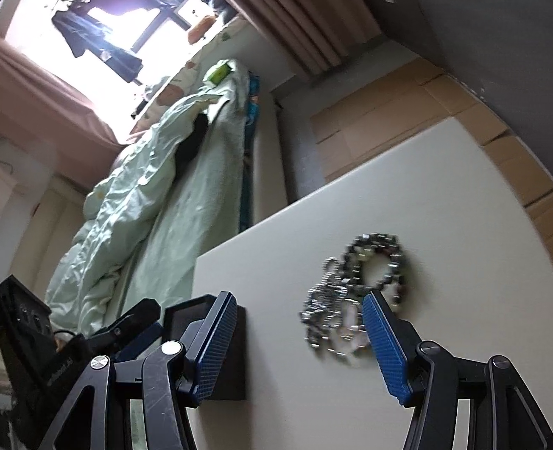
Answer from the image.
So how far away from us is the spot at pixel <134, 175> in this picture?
108.5 cm
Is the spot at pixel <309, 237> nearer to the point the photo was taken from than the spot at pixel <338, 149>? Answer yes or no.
yes
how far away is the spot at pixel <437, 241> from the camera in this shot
18.4 cm
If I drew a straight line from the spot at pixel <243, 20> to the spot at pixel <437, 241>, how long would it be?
155.9 cm
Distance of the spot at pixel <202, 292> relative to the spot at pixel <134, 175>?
96.2 cm
